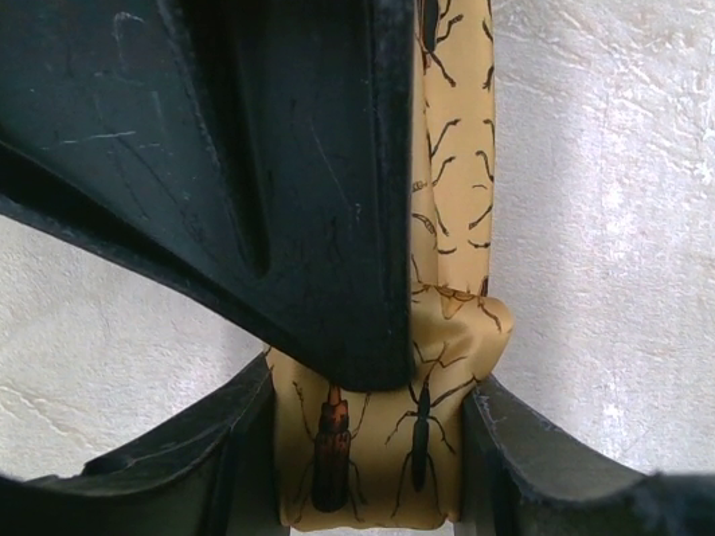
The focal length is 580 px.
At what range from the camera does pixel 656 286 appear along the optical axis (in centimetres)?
14.7

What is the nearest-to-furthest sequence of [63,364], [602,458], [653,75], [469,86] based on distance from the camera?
[602,458]
[469,86]
[653,75]
[63,364]

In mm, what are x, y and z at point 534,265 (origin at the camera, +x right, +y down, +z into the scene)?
(47, -1, 150)

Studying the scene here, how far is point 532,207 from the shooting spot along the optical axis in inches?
5.84

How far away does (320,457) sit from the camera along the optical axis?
0.358 ft

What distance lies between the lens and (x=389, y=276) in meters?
0.086

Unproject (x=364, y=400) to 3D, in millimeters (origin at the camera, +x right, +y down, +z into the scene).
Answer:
(2, 24, 107)

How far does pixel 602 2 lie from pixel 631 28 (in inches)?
0.40

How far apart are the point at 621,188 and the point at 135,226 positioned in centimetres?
11.8

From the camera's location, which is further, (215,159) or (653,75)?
(653,75)

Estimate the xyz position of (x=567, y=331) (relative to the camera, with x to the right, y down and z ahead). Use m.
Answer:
(0.056, 0.017, 0.151)

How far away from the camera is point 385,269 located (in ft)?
0.280

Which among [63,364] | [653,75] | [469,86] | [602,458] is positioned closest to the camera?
[602,458]

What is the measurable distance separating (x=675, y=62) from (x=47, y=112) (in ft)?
0.466

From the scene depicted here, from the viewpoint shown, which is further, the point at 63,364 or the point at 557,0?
the point at 63,364

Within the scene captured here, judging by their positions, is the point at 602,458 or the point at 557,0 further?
the point at 557,0

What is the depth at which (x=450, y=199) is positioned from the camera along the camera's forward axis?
0.350 ft

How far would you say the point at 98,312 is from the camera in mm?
161

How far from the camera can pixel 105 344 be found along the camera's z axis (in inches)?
6.35

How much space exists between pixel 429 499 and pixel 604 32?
120 mm

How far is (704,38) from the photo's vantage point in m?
0.140

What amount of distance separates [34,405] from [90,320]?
2.9 centimetres
